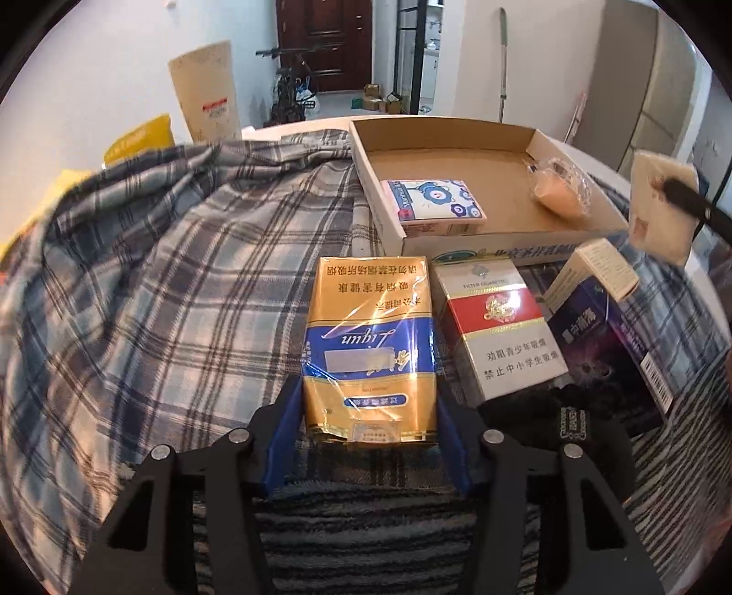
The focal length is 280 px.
**Give the depth of the gold pack located at <369, 348> relative to the camera.
Options: 5.7 cm | 11.2 cm**
11.2 cm

**Taking 7.3 cm as the threshold, is the cardboard box located at <498, 245> beyond it from the camera?
Options: No | Yes**
Yes

**Based on this photo, what's the distance between the plaid shirt located at <173, 293> and the dark purple box located at <599, 328>?
Options: 26.6 cm | 153.7 cm | 85.7 cm | 47.8 cm**
26.6 cm

**What's the camera depth reading for the plaid shirt located at <173, 293>?
Options: 16.5 cm | 25.9 cm | 10.5 cm | 6.7 cm**
16.5 cm

**Please tell me the depth of the dark purple box located at <599, 328> as seen from the camera.
Options: 11.2 cm | 18.4 cm**
11.2 cm

